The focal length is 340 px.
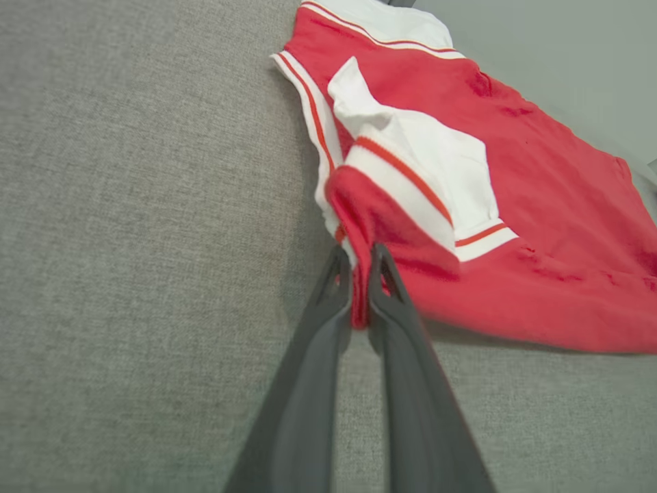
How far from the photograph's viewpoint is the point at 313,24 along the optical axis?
0.220 metres

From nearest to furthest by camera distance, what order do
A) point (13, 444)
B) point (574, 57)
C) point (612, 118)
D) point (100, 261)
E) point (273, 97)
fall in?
1. point (13, 444)
2. point (100, 261)
3. point (273, 97)
4. point (574, 57)
5. point (612, 118)

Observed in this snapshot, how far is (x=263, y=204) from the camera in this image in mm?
153

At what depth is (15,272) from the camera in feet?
0.355

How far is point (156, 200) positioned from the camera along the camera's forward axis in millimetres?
134

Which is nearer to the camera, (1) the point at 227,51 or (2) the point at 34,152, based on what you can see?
(2) the point at 34,152

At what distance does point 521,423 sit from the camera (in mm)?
166

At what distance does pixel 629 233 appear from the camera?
0.934ft

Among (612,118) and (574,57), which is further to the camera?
(612,118)

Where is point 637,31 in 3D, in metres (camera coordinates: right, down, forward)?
(0.654, -0.457, 0.617)

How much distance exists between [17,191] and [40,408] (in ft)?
0.238

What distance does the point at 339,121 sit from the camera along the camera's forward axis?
0.566 ft

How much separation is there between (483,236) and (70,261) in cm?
19.5

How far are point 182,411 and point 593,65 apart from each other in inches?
38.68

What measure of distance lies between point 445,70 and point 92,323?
0.288m

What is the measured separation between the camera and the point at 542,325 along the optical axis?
18.2 cm

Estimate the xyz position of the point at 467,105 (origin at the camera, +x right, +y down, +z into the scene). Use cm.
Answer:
(11.6, -11.8, 26.5)

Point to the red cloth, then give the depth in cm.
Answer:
[527,226], 22.5 cm
